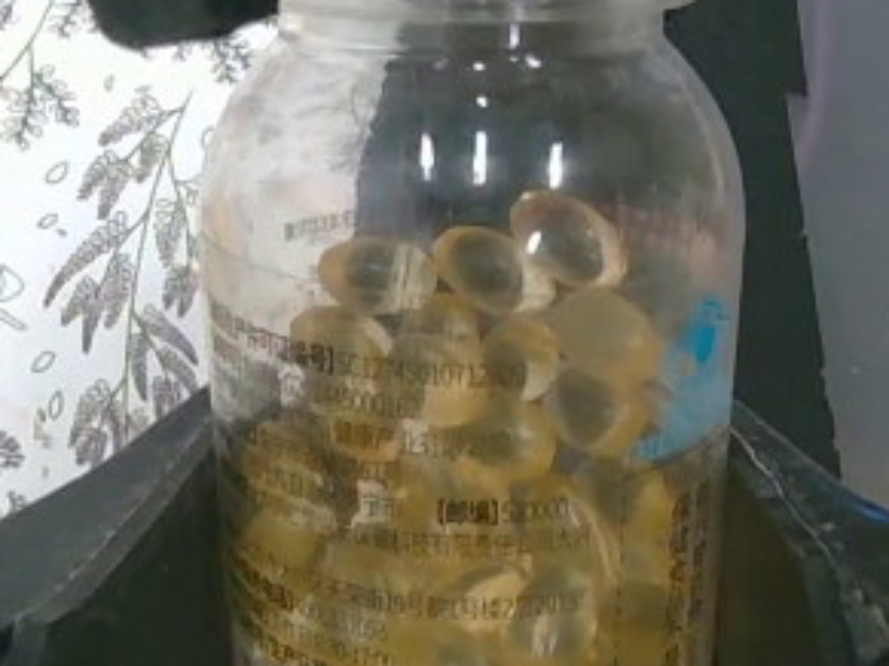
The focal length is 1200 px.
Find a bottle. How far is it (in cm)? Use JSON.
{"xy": [471, 190], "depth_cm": 9.1}
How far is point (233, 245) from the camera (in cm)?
9.9
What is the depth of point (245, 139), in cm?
9.8
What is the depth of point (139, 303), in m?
0.266
